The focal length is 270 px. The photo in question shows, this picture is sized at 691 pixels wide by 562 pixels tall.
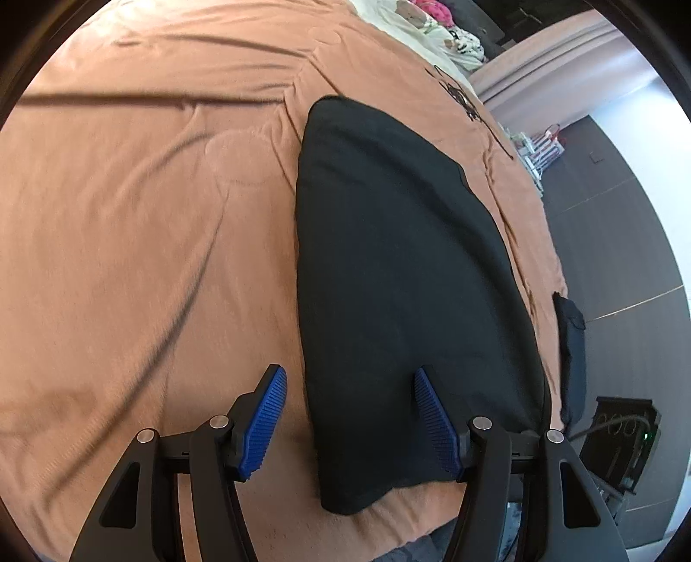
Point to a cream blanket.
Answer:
(432,30)

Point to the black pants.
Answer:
(388, 268)

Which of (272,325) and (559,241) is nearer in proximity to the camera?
(272,325)

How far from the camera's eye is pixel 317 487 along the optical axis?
10.1 cm

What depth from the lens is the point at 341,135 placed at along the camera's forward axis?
0.148 m

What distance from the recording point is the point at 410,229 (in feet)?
0.472

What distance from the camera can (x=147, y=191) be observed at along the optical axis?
0.090 metres

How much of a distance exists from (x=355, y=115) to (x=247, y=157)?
87mm

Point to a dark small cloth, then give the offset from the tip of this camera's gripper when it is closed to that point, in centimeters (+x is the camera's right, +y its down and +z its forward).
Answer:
(572, 359), offset (46.4, 9.1, 25.9)

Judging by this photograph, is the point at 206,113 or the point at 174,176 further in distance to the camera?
the point at 206,113

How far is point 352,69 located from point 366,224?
0.289m

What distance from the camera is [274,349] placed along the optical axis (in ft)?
0.367

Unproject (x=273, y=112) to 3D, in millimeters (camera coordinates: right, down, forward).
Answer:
(-54, -137, 157)

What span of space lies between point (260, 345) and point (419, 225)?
0.108 metres

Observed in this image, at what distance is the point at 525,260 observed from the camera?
36.6 cm

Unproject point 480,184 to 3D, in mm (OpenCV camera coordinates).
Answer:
(206, -174, 349)

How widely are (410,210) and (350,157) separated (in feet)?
0.160

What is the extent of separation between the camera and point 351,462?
0.102 meters

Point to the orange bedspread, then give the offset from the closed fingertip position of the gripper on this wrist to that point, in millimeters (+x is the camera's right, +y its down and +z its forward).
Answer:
[129, 259], offset (-87, -50, -51)

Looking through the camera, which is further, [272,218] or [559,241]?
[559,241]

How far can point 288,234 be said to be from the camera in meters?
0.133
